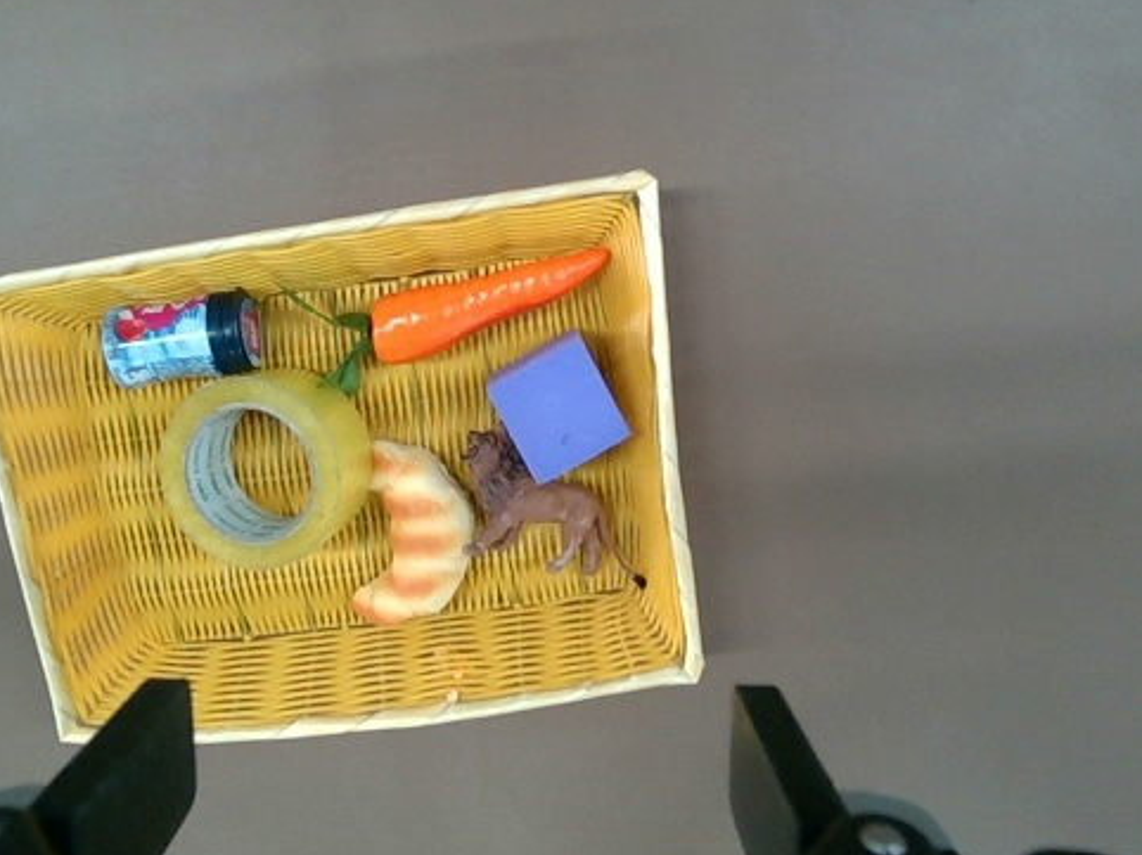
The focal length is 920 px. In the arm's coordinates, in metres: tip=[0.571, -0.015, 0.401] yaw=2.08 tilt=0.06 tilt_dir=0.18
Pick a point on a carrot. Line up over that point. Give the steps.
Carrot: at (422, 320)
Where the gripper would land: (516, 376)
Error right in the image: about -0.052 m
Error up in the image: about 0.029 m
Image right, in the arm's axes = (cos(yaw), sin(yaw)) = (cos(2.08), sin(2.08)) = (-0.487, 0.873)
Image up, in the arm's axes = (-sin(yaw), cos(yaw)) = (-0.873, -0.487)
Move = error right * image right + error up * image up = -0.052 * (-0.487, 0.873) + 0.029 * (-0.873, -0.487) = (0.000, -0.060) m
Target = tip + move = (0.571, -0.015) + (0.000, -0.060) = (0.571, -0.075) m
Distance to move = sqrt(0.000^2 + (-0.060)^2) = 0.060 m
Lined up before moving (within 0.02 m)? 0.060 >= 0.02, so no
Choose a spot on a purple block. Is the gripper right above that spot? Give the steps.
Purple block: at (555, 403)
Where the gripper would land: (516, 376)
Error right in the image: about 0.021 m
Error up in the image: about -0.015 m
Image right, in the arm's axes = (cos(yaw), sin(yaw)) = (cos(2.08), sin(2.08)) = (-0.487, 0.873)
Image up, in the arm's axes = (-sin(yaw), cos(yaw)) = (-0.873, -0.487)
Move = error right * image right + error up * image up = 0.021 * (-0.487, 0.873) + (-0.015) * (-0.873, -0.487) = (0.003, 0.026) m
Target = tip + move = (0.571, -0.015) + (0.003, 0.026) = (0.574, 0.011) m
Distance to move = sqrt(0.003^2 + 0.026^2) = 0.026 m
Lined up (within 0.02 m)? 0.026 >= 0.02, so no
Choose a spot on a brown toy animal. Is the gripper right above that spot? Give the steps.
Brown toy animal: at (512, 498)
Where the gripper would land: (516, 376)
Error right in the image: about -0.004 m
Error up in the image: about -0.077 m
Image right, in the arm's axes = (cos(yaw), sin(yaw)) = (cos(2.08), sin(2.08)) = (-0.487, 0.873)
Image up, in the arm's axes = (-sin(yaw), cos(yaw)) = (-0.873, -0.487)
Move = error right * image right + error up * image up = -0.004 * (-0.487, 0.873) + (-0.077) * (-0.873, -0.487) = (0.069, 0.034) m
Target = tip + move = (0.571, -0.015) + (0.069, 0.034) = (0.640, 0.019) m
Distance to move = sqrt(0.069^2 + 0.034^2) = 0.077 m
Lined up (within 0.02 m)? 0.077 >= 0.02, so no
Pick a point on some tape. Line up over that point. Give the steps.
Tape: at (212, 505)
Where the gripper would land: (516, 376)
Error right in the image: about -0.179 m
Error up in the image: about -0.077 m
Image right, in the arm's axes = (cos(yaw), sin(yaw)) = (cos(2.08), sin(2.08)) = (-0.487, 0.873)
Image up, in the arm's axes = (-sin(yaw), cos(yaw)) = (-0.873, -0.487)
Move = error right * image right + error up * image up = -0.179 * (-0.487, 0.873) + (-0.077) * (-0.873, -0.487) = (0.154, -0.119) m
Target = tip + move = (0.571, -0.015) + (0.154, -0.119) = (0.725, -0.134) m
Distance to move = sqrt(0.154^2 + (-0.119)^2) = 0.195 m
Lined up before moving (within 0.02 m)? 0.195 >= 0.02, so no
